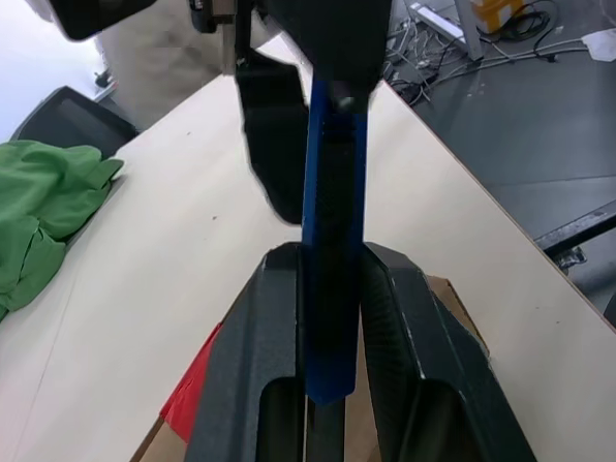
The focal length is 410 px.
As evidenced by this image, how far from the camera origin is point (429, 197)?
0.895ft

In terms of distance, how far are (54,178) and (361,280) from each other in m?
0.572

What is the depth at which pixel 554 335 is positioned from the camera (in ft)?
0.573

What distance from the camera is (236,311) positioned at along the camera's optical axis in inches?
2.77

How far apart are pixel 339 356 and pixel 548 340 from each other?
0.128 m

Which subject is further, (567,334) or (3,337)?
(3,337)

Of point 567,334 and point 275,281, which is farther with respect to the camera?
point 567,334

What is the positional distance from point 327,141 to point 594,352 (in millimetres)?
146

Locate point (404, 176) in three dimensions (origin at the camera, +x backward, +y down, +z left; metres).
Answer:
(-0.302, -0.040, -0.071)

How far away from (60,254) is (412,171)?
0.479m

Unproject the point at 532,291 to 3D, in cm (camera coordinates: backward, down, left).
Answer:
(-19.3, 2.9, -10.6)

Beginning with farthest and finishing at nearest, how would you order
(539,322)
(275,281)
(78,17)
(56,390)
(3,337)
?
(3,337)
(56,390)
(539,322)
(78,17)
(275,281)

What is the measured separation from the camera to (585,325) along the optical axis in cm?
17.1

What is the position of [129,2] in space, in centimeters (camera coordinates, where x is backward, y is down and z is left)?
(-13.9, -8.0, 6.2)

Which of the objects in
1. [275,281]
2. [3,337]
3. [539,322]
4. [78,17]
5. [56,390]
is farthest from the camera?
[3,337]

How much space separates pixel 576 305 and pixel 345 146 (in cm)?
14.6

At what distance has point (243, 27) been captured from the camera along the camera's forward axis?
0.494ft

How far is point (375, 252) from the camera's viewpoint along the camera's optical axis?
0.288 ft

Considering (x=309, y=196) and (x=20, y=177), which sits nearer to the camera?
(x=309, y=196)

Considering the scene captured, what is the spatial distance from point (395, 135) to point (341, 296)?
0.275 meters

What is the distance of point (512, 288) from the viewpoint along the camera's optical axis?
200 millimetres

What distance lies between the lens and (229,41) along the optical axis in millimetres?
156

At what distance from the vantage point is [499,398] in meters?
0.060
